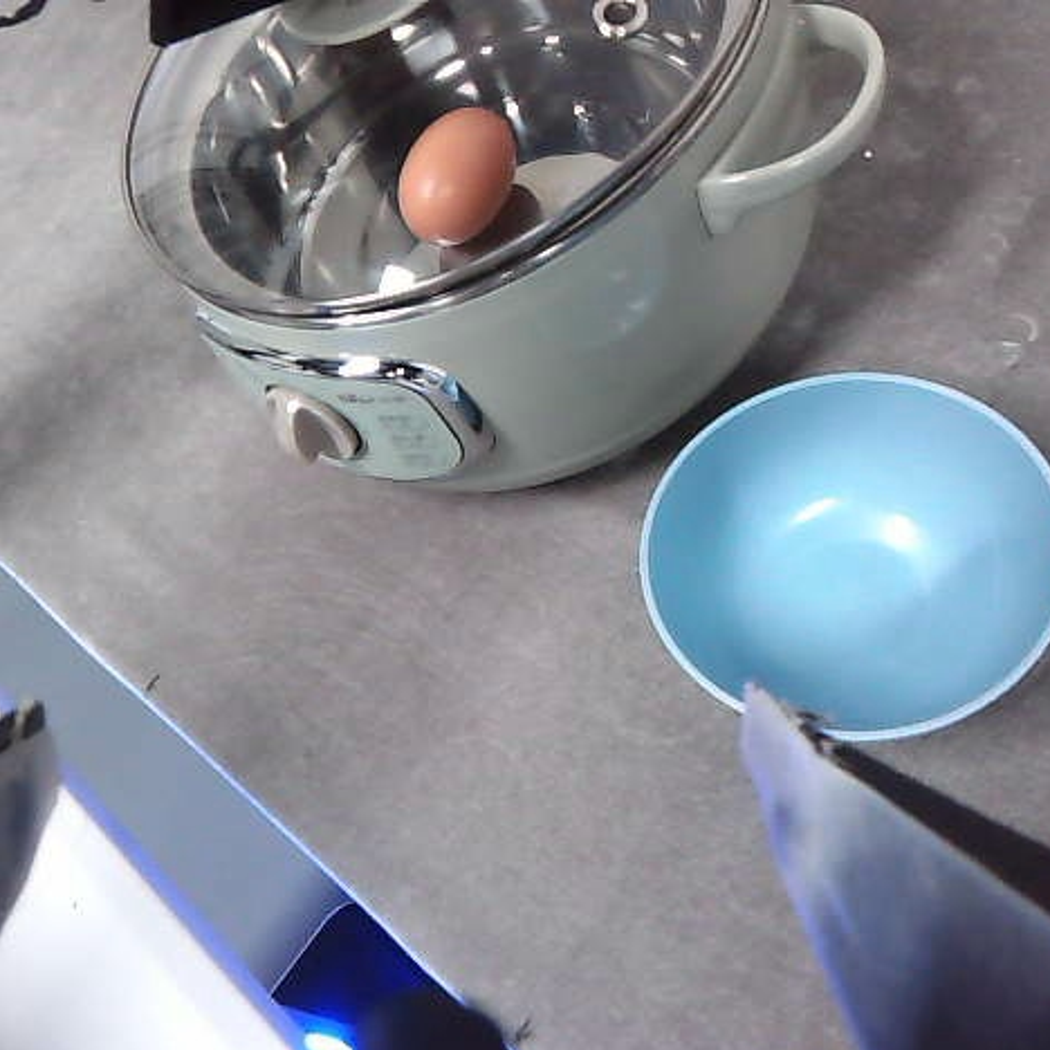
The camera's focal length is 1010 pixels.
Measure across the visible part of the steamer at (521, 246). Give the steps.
Physical size: about 23.5 cm
Edges: (153, 246), (806, 246)
Apparent size = 806 - 153 = 653 px
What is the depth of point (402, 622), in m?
0.417
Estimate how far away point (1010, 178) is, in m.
0.392
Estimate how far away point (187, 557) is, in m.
0.476
